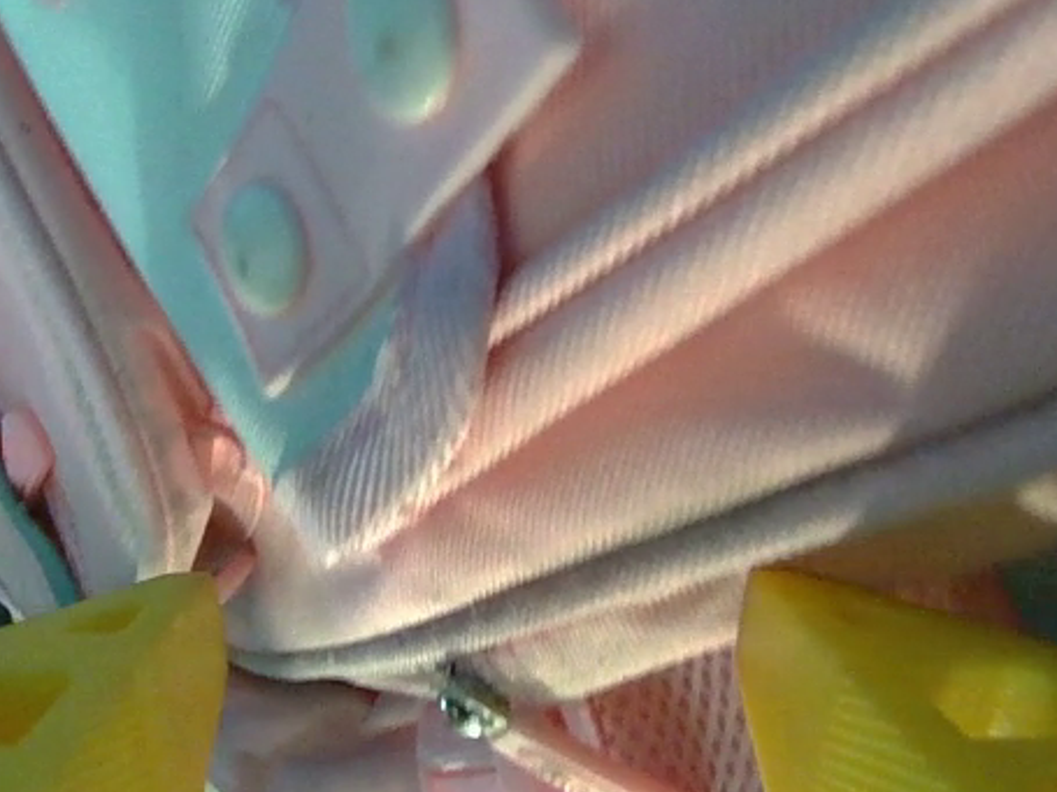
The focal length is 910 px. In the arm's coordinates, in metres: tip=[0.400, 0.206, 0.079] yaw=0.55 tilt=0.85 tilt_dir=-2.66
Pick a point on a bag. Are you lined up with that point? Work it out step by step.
Bag: pixel (477, 186)
Spot straight below the gripper: (549, 576)
Gap right in the image ≈ -0.008 m
Gap up in the image ≈ 0.042 m
Image right, in the arm's axes = (cos(yaw), sin(yaw)) = (cos(0.55), sin(0.55)) = (0.853, 0.523)
Image up, in the arm's axes = (-sin(yaw), cos(yaw)) = (-0.523, 0.853)
Move = gap right * image right + gap up * image up = -0.008 * (0.853, 0.523) + 0.042 * (-0.523, 0.853) = (-0.029, 0.032) m
Target = tip + move = (0.400, 0.206) + (-0.029, 0.032) = (0.371, 0.238) m
Distance to move = sqrt((-0.029)^2 + 0.032^2) = 0.043 m
Lined up (within 0.02 m)? 0.043 >= 0.02, so no
